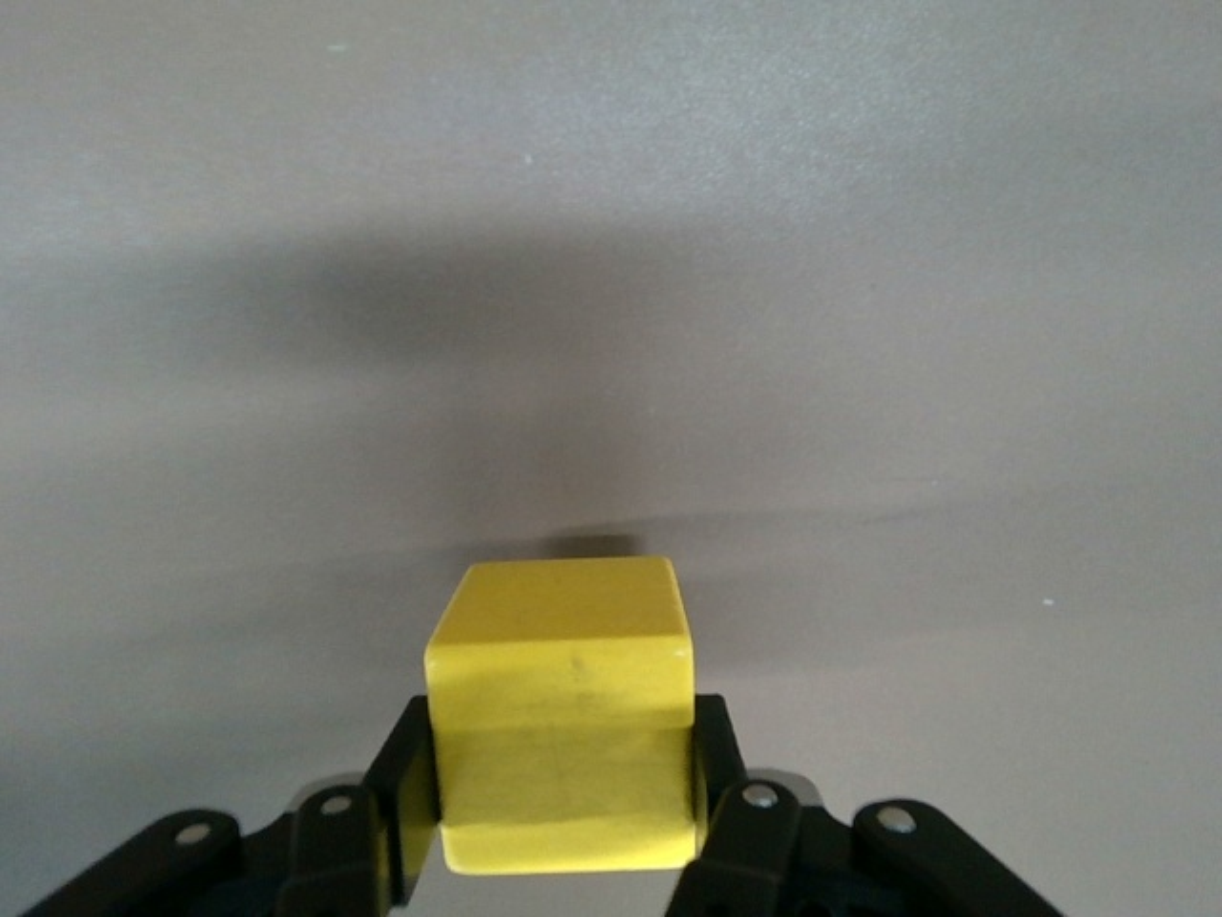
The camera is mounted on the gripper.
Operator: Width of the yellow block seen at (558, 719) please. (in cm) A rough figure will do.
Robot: 5 centimeters
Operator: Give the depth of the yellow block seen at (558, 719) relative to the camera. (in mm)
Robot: Approximately 137 millimeters.
